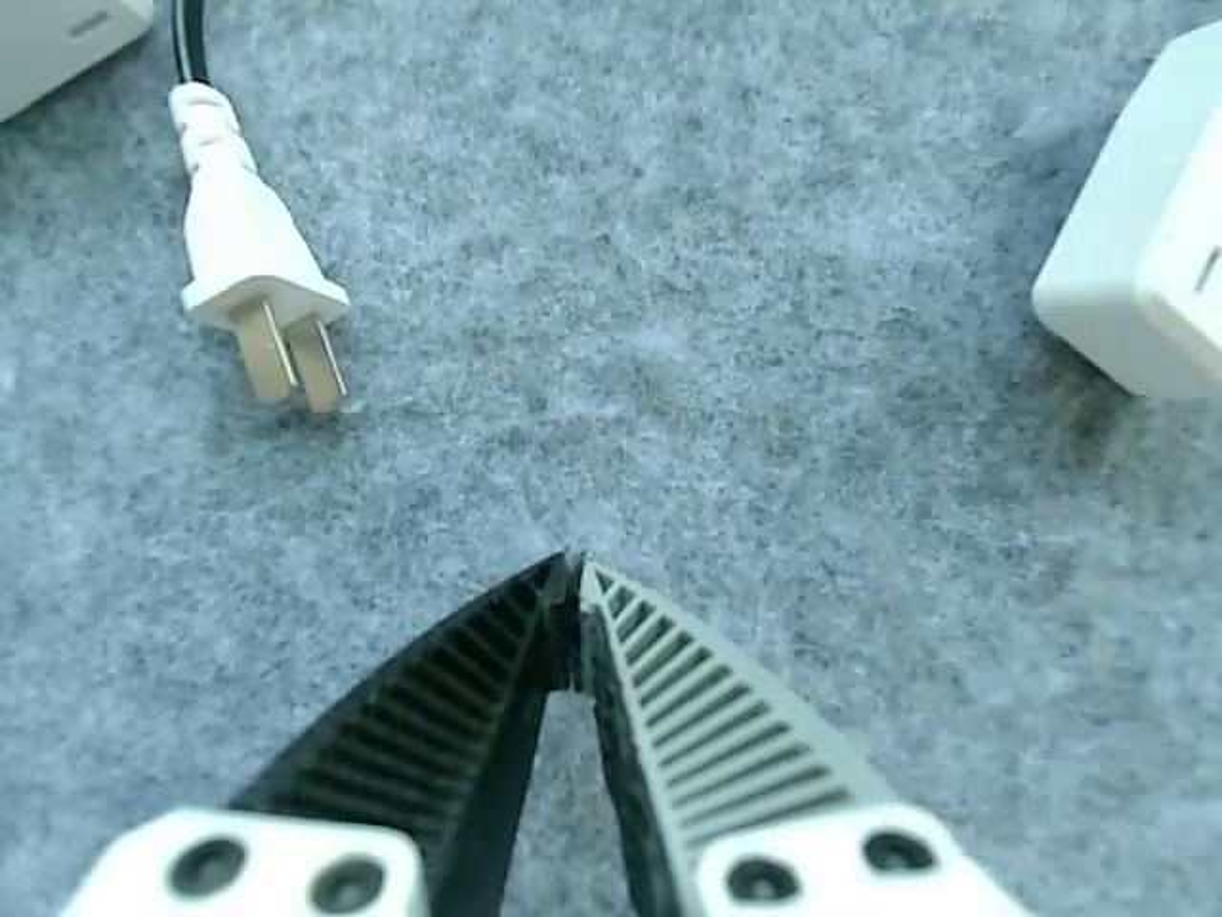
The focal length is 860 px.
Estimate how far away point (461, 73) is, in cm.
13.7
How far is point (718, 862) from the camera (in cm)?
7.2
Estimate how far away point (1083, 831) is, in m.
0.127
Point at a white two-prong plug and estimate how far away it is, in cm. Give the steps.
Position in the image: (260, 287)
Edges: (182, 292), (295, 224)
Size in pixels = √((295 − 182)² + (292 − 224)²) = 132 px
Real size ≈ 1.9 cm
Depth = focal length × real size / size in pixels = 860 × 1.9 / 132 = 12.4 cm
